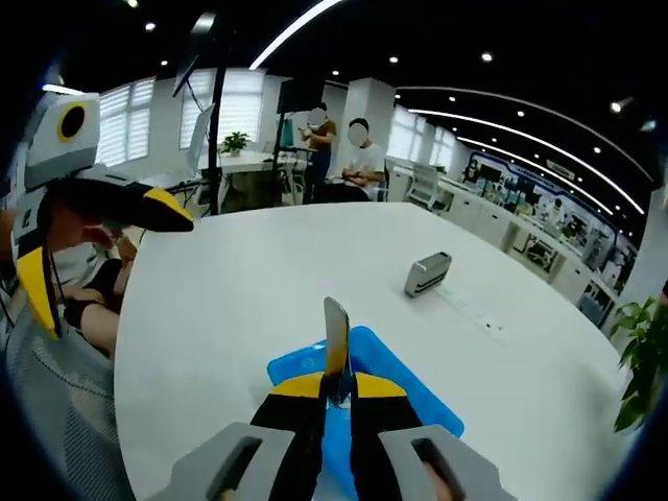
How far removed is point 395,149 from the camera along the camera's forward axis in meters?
4.321

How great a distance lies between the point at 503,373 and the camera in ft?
0.812

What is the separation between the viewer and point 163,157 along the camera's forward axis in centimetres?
255.9

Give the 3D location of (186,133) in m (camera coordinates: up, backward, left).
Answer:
(2.247, -2.577, 2.552)

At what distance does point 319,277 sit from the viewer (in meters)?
0.406

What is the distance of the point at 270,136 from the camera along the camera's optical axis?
346.6 cm

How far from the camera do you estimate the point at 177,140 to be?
2.569 meters

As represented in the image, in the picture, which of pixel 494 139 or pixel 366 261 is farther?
pixel 494 139

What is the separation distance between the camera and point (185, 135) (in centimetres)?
258.8

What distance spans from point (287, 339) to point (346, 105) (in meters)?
3.858

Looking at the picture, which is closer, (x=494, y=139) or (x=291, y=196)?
(x=291, y=196)

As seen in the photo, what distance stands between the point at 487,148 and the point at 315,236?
6.561m

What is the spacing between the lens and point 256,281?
366 mm

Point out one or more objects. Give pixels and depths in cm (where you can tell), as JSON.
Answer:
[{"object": "tweezers", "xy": [336, 342]}, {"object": "container", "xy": [422, 400], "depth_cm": 17.8}]

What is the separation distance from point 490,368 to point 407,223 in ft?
1.948

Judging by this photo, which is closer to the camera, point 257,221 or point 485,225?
point 257,221

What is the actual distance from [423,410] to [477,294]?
1.175 ft

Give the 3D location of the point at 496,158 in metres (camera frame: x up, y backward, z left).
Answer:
(2.868, -4.220, -4.258)
